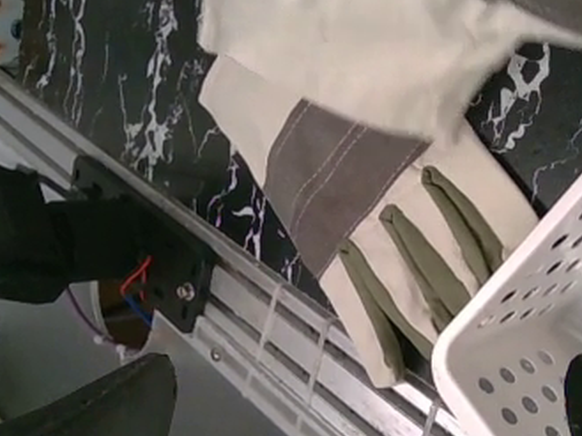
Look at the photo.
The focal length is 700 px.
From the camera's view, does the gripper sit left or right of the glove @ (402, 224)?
Left.
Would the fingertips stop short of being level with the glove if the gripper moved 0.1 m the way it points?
Yes.
